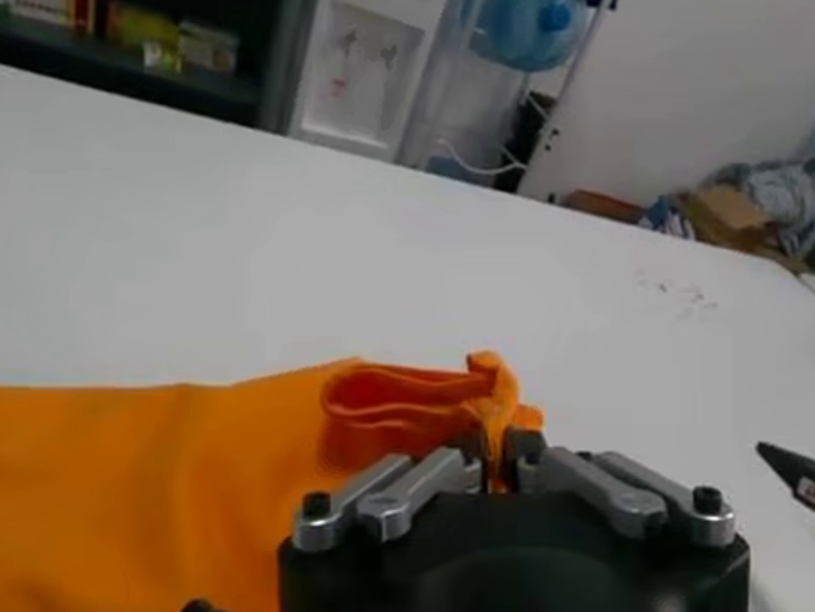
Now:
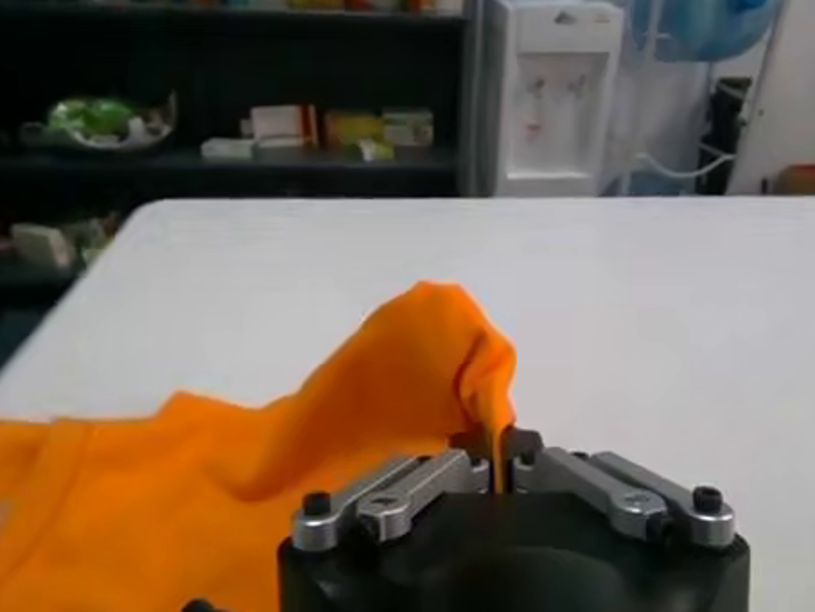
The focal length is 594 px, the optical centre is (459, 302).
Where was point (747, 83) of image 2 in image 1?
[551, 103]
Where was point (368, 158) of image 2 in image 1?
[149, 63]
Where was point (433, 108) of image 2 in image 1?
[241, 35]
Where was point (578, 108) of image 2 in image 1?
[387, 77]
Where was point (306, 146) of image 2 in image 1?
[76, 29]
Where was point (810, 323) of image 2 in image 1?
[446, 299]
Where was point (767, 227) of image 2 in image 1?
[464, 211]
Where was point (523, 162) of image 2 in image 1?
[322, 116]
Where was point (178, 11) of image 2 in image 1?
out of view
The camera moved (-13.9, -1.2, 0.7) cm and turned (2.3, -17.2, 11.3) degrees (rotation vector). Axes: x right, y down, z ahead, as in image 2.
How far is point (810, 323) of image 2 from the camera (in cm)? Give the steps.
Same point in image 1: (446, 299)
Lens distortion: small
With the camera's turn undone = (446, 299) rotated by (-2.3, 17.2, -11.3) degrees = (630, 308)
Shift in x = 630 - 810 = -180 px
Pixels from centre = 630 - 459 = 171 px
Depth = (focal length * move right - pixels from centre * move ahead) / shift = (594 * (-13.9) - 171 * 0.7) / (-180) = (-8256.6 - 119.7) / (-180) = -8376.3 / (-180) = 46.5 cm
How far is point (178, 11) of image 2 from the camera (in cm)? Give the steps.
Same point in image 1: out of view, so can't triangulate
Depth by eye ~ 142.3 cm
